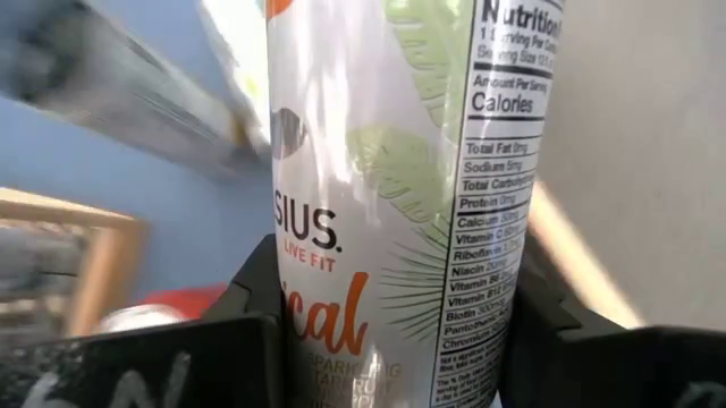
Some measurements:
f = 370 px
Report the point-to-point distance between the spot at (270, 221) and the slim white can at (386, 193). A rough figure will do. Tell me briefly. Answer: 0.25 m
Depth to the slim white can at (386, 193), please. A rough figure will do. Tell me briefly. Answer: 0.06 m from the camera.
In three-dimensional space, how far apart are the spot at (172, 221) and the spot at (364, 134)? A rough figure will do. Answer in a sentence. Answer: My estimate is 0.30 m.
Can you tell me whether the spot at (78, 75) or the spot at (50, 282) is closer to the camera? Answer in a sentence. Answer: The spot at (78, 75) is closest.
